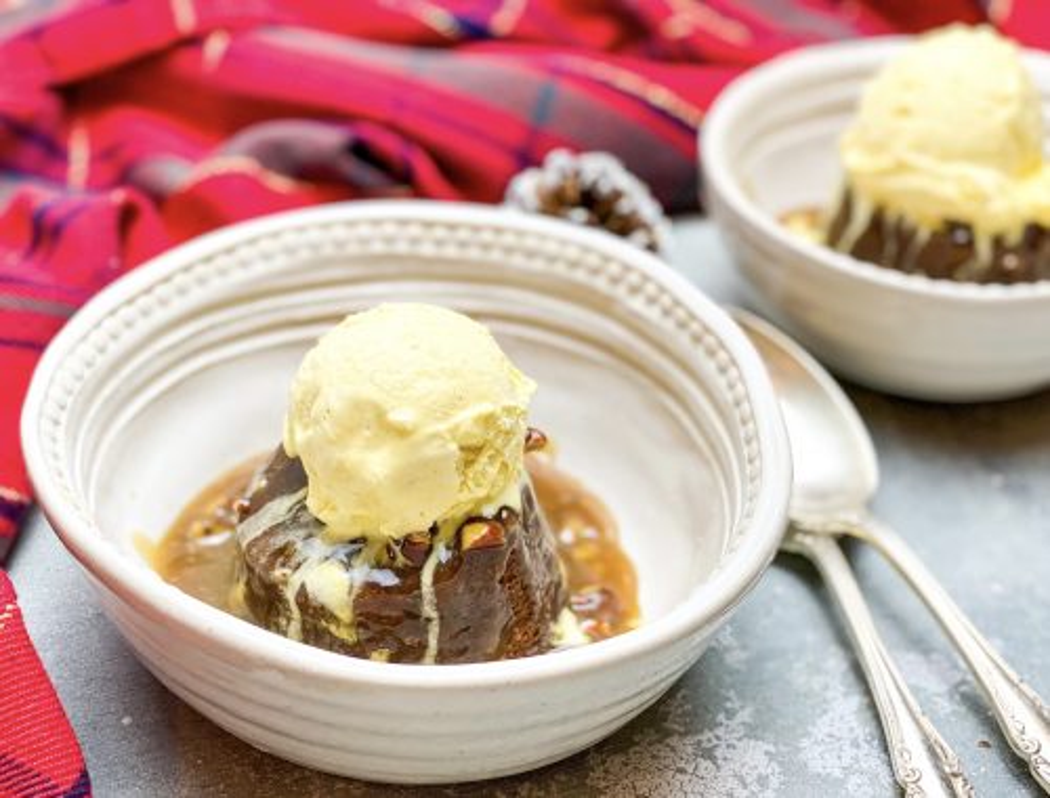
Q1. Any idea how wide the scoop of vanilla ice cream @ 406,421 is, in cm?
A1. A gripper closing on the scoop of vanilla ice cream @ 406,421 needs an opening of about 4.6 cm.

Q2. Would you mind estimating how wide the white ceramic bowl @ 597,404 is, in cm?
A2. To fit around the white ceramic bowl @ 597,404, the fingers should spread 17.0 cm.

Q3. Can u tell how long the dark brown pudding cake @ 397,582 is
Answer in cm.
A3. The estimate for the length of the dark brown pudding cake @ 397,582 is 6.6 cm.

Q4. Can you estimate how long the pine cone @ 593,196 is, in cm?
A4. From one end to the other, the pine cone @ 593,196 is roughly 4.2 cm.

